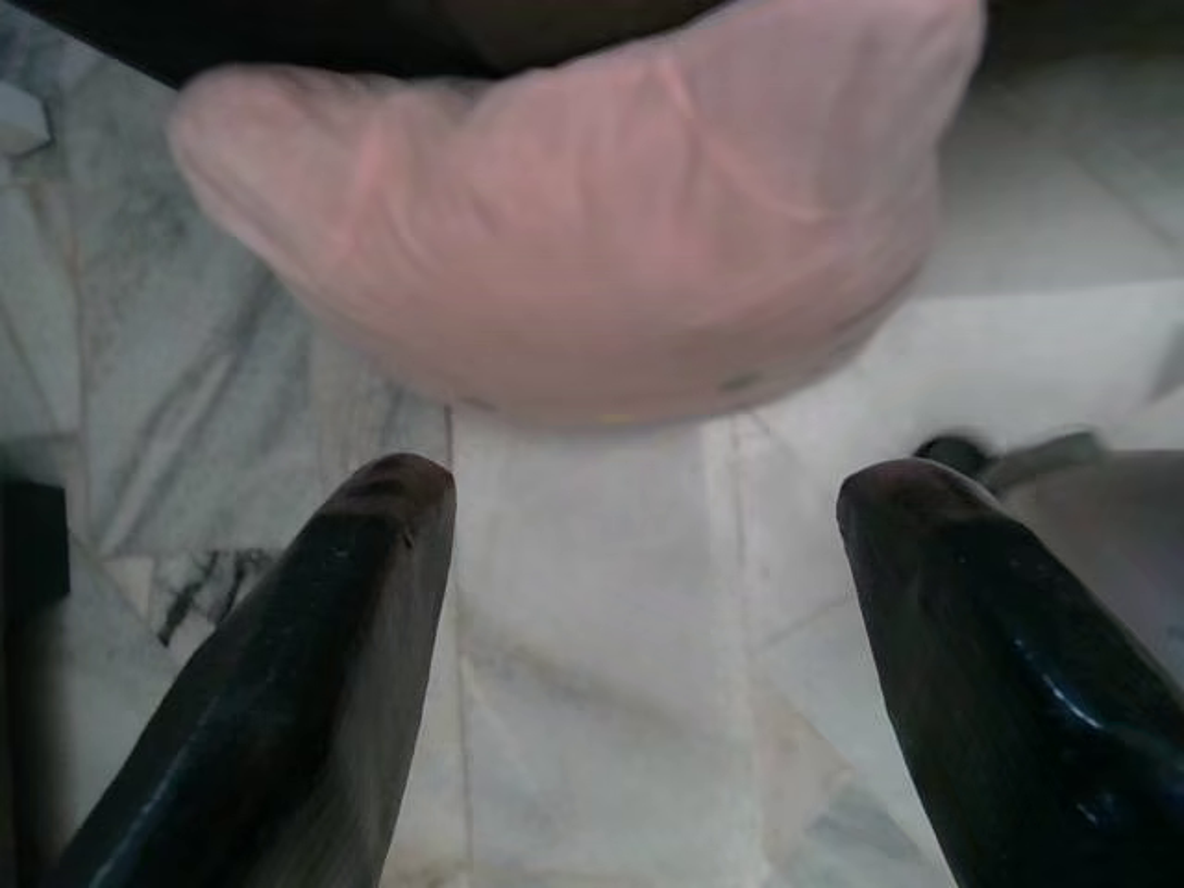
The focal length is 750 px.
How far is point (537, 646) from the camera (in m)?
0.660
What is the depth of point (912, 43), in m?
0.301
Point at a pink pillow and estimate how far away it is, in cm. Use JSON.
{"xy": [592, 202], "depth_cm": 36.0}
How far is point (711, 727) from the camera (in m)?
0.622
